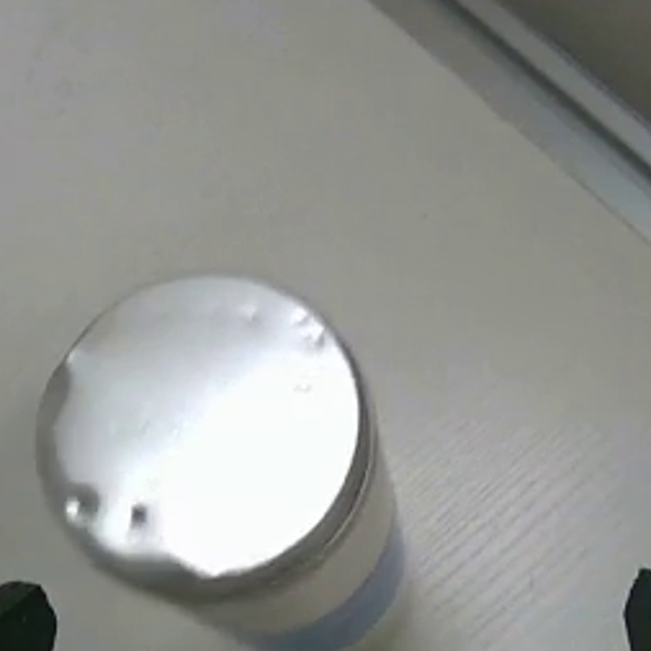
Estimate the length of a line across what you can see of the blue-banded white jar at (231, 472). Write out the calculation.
True size ≈ 5.4 cm
Edges: (54, 515), (377, 438)
Size in pixels = √((377 − 54)² + (515 − 438)²) = 332 px
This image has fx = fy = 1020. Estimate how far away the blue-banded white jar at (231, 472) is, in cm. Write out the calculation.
Depth = focal length × true size / size in pixels = 1020 × 5.4 / 332 = 16.6 cm
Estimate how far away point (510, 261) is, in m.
0.350
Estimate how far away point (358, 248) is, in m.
0.355
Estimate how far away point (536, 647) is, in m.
0.308
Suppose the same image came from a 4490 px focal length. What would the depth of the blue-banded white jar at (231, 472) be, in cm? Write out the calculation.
Depth = focal length × true size / size in pixels = 4490 × 5.4 / 332 = 73.0 cm
